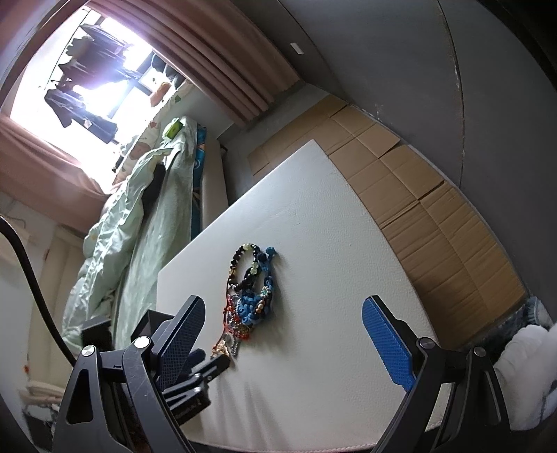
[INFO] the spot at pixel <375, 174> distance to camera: 70.3cm.
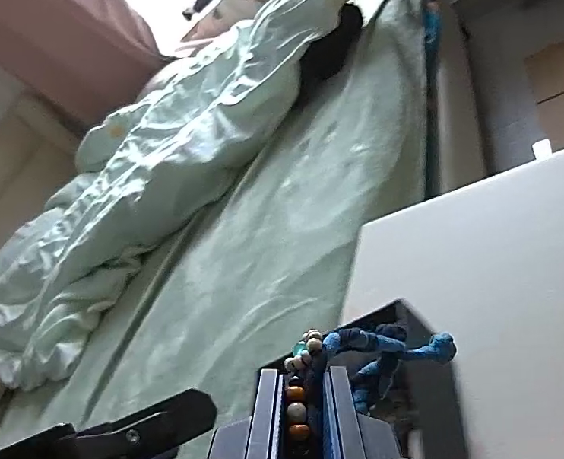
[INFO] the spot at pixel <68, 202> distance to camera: 140.6cm.
